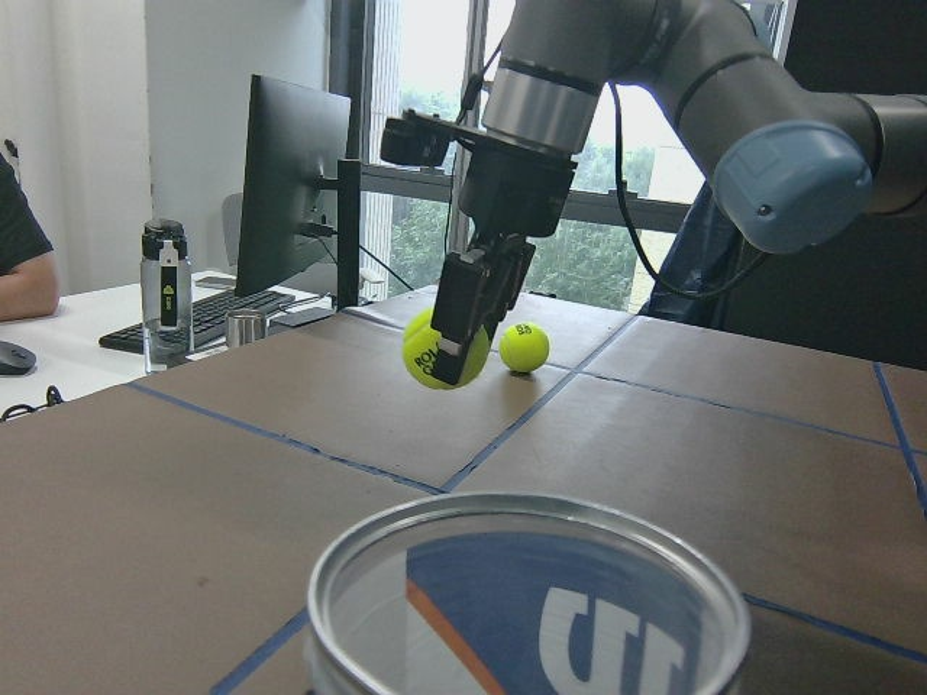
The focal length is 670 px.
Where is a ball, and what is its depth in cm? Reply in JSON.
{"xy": [526, 343], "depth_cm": 86.9}
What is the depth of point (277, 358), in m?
0.869
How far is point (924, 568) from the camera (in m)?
0.541
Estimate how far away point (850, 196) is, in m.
0.374
